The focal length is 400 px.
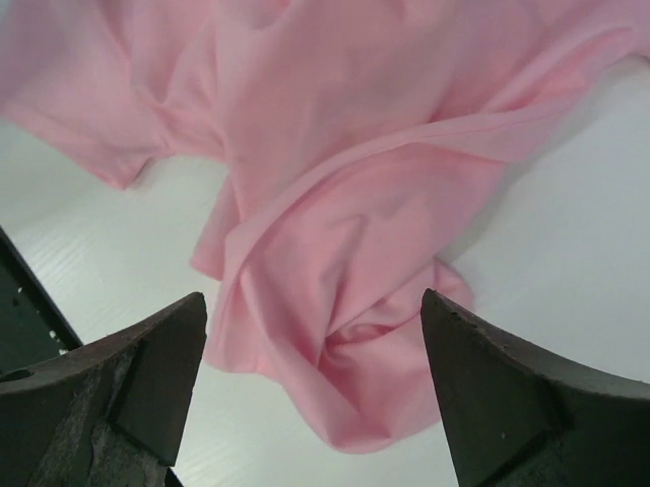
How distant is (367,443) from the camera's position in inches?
10.06

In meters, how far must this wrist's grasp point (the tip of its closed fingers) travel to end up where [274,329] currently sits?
0.120

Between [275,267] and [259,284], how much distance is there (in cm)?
1.6

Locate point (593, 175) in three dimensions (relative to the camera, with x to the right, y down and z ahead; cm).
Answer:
(16.5, -4.4, 24.2)

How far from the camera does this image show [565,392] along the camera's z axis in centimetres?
6.4

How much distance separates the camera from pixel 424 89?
0.252m

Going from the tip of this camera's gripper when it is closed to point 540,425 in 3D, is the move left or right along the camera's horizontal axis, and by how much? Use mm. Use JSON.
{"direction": "right", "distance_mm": 42}

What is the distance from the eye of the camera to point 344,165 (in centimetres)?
25.7

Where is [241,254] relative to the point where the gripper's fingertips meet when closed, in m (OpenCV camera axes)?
(-0.052, -0.015, 0.118)

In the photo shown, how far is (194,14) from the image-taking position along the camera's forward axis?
0.270 m

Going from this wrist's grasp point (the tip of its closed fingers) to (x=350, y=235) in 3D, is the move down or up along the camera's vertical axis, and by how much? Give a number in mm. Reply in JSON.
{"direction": "up", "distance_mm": 28}

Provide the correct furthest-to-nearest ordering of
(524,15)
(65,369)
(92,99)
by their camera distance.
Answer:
(92,99) → (524,15) → (65,369)

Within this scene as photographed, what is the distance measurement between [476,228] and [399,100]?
9.6 cm

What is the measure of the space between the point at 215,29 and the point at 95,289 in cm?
21.1

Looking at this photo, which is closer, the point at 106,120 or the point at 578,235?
the point at 578,235

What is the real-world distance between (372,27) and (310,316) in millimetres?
191

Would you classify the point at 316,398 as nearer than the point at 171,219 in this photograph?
Yes

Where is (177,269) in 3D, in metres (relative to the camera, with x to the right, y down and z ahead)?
(-0.109, 0.017, 0.293)

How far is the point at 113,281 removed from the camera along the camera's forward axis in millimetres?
303

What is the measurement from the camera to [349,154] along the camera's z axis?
254 millimetres

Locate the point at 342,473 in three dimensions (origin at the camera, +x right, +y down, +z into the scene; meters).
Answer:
(0.013, 0.166, 0.290)

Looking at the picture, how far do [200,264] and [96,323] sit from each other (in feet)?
0.336

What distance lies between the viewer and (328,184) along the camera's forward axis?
0.860 feet

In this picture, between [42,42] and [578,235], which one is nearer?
[578,235]

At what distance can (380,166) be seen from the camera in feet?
0.850

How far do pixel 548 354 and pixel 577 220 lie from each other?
19.2 cm

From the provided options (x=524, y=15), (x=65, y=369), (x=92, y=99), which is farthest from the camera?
(x=92, y=99)
